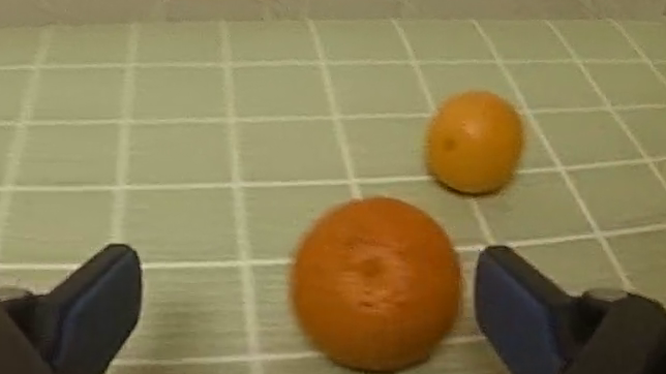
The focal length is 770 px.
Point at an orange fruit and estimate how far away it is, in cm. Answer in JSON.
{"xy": [373, 277], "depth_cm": 17.4}
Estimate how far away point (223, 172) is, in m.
0.25
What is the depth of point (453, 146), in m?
0.24
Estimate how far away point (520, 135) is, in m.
0.24
